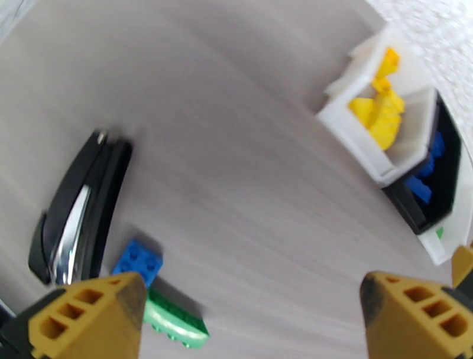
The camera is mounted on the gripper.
How is the black stapler positioned relative to the gripper's fingertips? Answer with x, y, z in inches, where the camera axes are x right, y down, z forward.
Answer: (-5.3, -0.8, 2.6)
